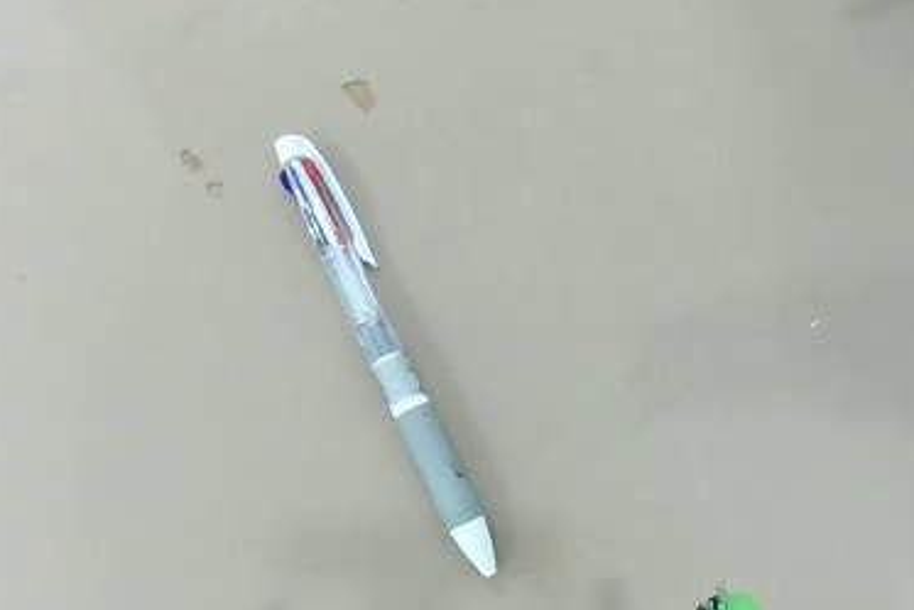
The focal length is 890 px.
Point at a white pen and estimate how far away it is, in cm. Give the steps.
Position in the image: (383, 353)
Edge pixels: (290, 135), (494, 575)
Apparent span = √((494 − 290)² + (575 − 135)²) = 485 px
True span ≈ 14.2 cm
Distance from the camera = focal length × true span / apparent span = 890 × 14.2 / 485 = 26.1 cm
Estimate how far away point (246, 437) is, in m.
0.260
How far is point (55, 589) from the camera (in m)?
0.266
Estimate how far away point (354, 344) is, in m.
0.257
